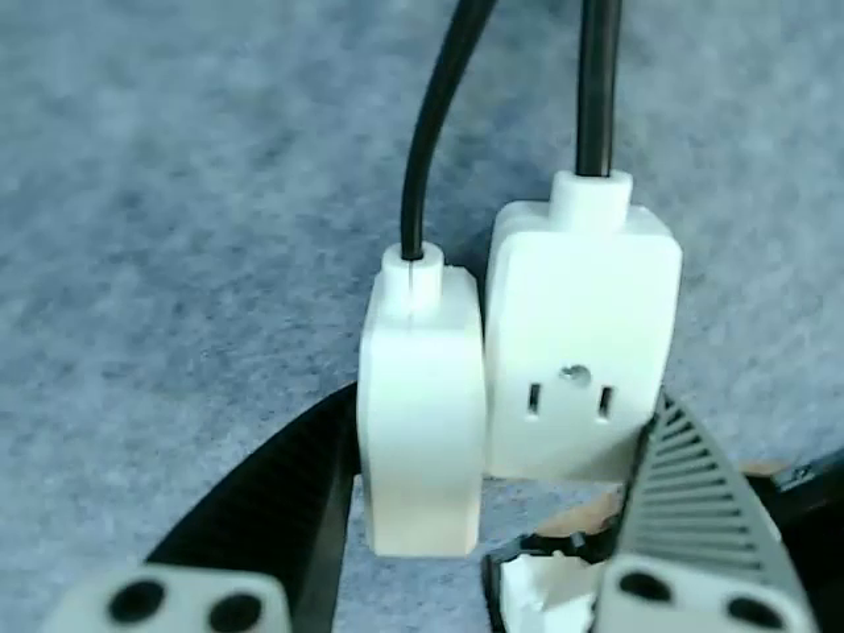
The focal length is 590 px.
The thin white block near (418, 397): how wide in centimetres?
2.1 cm

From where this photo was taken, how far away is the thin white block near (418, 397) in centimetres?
9.9 cm

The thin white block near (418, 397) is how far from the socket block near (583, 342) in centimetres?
2.9 cm

